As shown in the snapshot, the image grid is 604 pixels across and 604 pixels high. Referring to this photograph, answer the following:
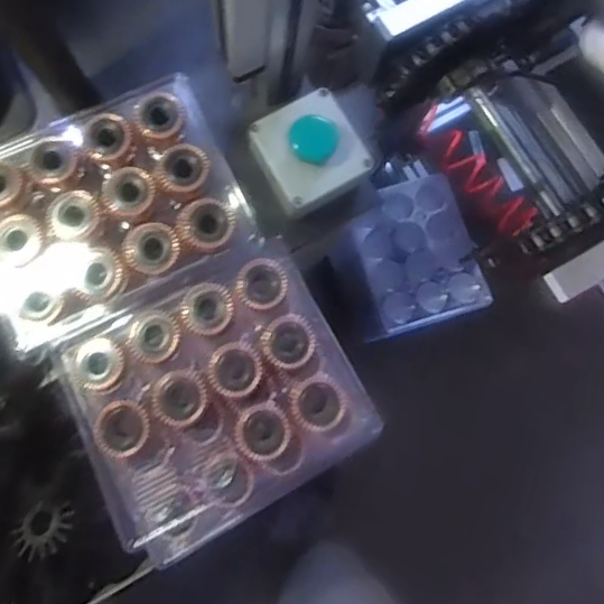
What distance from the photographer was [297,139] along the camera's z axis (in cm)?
48.8

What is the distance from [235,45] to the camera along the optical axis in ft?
1.405

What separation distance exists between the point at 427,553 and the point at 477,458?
22.8 centimetres

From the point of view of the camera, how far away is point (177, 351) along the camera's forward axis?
1.596 ft

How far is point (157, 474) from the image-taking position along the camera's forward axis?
497mm

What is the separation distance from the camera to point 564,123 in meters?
0.760

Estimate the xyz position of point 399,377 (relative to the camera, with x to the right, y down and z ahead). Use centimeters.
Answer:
(22.2, 15.7, 156.3)

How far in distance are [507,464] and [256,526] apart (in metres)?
0.639

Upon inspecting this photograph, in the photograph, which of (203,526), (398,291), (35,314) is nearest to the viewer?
(35,314)

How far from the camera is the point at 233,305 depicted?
0.487m

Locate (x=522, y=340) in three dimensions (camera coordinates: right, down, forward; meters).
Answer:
(0.460, 0.064, 1.410)

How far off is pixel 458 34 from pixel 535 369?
99.6cm

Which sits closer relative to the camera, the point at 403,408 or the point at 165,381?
the point at 165,381

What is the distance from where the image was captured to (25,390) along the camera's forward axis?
518mm

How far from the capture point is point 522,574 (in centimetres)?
142.4

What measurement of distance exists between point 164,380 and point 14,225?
0.158 metres

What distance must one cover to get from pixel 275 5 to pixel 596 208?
1.029 ft

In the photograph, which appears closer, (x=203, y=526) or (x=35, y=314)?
(x=35, y=314)

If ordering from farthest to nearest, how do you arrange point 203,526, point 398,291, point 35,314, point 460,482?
point 460,482 → point 398,291 → point 203,526 → point 35,314

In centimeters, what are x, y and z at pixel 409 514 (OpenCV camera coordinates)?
(23.2, 44.7, 155.4)

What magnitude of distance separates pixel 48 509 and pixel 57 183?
9.99 inches

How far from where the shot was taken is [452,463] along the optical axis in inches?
59.78

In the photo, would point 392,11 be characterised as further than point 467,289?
No
